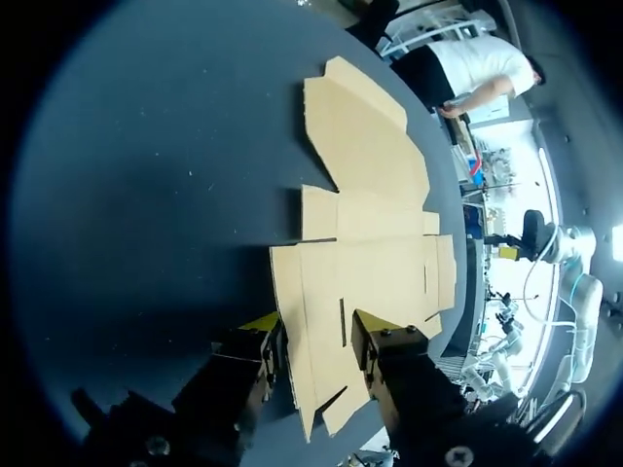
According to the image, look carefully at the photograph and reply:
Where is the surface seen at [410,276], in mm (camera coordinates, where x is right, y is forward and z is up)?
(115, 243, -47)

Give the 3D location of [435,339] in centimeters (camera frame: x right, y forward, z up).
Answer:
(23.8, 34.0, -20.3)

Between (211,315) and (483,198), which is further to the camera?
(483,198)

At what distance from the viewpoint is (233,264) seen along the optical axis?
10.7cm

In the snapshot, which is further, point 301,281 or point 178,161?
point 301,281

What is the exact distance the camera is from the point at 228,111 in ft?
0.349

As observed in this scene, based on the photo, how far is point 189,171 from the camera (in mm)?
91

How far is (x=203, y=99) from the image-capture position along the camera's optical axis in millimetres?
94

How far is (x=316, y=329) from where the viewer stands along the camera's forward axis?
0.140 m

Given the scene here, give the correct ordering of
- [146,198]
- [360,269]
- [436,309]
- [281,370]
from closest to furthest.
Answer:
[146,198] → [281,370] → [360,269] → [436,309]

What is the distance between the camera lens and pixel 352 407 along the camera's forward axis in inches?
6.33

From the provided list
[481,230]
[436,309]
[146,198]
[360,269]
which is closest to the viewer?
[146,198]

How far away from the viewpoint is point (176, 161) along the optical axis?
0.282 ft

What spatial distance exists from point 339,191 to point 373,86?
0.222 m

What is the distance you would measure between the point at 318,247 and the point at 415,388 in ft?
0.365

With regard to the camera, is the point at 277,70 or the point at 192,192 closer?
the point at 192,192

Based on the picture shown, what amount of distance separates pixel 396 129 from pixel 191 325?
0.335m

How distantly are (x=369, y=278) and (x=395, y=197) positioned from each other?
109 mm

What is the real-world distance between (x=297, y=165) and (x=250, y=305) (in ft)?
0.327

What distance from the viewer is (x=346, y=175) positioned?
0.174 metres

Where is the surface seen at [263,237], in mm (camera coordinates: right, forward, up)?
(-34, 121, 2)

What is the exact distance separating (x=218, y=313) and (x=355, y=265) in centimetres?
11.5

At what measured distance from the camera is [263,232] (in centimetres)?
12.1
